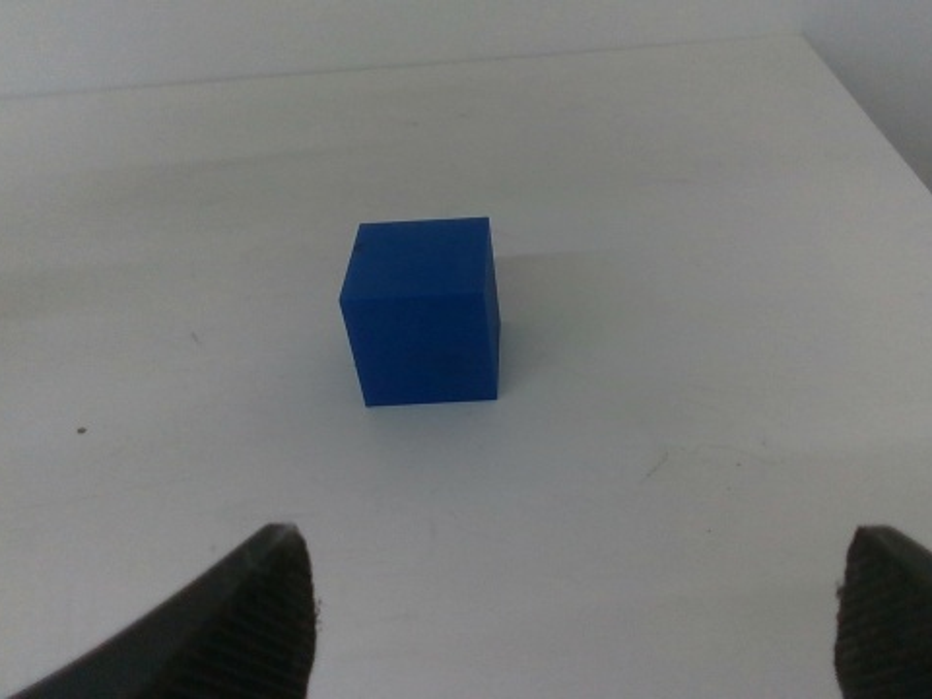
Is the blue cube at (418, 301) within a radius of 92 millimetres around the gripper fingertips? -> no
